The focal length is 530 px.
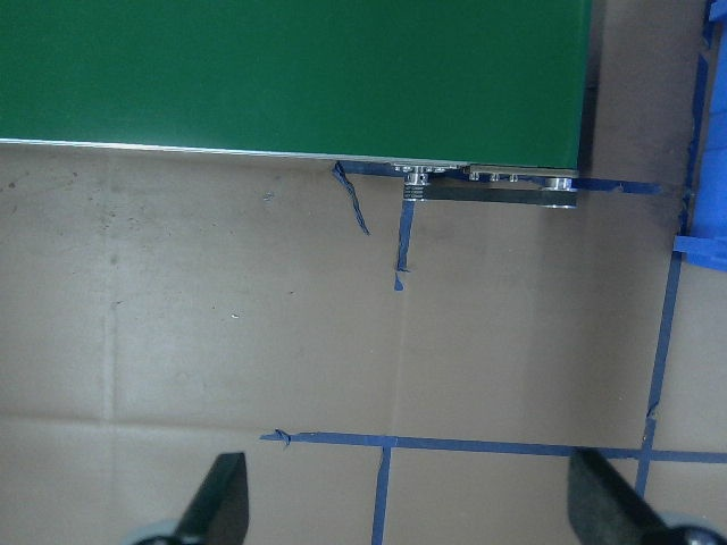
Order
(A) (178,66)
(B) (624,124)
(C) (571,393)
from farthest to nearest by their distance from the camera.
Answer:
1. (C) (571,393)
2. (B) (624,124)
3. (A) (178,66)

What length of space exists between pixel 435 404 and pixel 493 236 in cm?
15.7

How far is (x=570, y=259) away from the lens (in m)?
0.46

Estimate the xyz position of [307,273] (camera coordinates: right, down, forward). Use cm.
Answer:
(-5.0, 0.0, 45.3)

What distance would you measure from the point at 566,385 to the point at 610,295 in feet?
0.29

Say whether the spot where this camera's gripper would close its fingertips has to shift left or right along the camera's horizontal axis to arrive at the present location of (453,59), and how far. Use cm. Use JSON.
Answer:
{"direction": "right", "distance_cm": 4.9}

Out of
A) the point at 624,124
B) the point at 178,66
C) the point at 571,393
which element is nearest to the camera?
the point at 178,66

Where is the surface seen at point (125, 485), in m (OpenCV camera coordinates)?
(-0.216, 0.192, 0.474)

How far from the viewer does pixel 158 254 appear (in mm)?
448

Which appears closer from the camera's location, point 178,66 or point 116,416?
point 178,66

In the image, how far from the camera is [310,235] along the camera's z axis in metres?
0.45

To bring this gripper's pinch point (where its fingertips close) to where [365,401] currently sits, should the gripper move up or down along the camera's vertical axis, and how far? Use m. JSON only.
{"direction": "down", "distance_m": 0.057}

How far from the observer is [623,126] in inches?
17.43

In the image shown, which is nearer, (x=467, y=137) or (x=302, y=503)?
(x=467, y=137)

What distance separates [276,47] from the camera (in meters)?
0.36

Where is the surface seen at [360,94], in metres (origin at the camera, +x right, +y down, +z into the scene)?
(-0.004, -0.124, 0.368)

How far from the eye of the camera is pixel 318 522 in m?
0.48

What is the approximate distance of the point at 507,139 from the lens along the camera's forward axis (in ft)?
1.22

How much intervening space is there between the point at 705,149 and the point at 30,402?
0.62 m

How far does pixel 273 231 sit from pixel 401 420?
0.20m

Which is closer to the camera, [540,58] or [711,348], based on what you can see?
[540,58]

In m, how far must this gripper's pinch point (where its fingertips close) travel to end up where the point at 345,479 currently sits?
0.34

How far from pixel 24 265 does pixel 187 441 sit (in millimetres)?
206

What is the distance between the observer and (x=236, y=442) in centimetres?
47.1

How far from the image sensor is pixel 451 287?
45.7 centimetres

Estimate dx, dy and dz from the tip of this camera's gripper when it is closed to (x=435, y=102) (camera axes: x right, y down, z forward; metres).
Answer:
(0.037, -0.176, 0.209)

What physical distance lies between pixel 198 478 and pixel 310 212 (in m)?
0.26
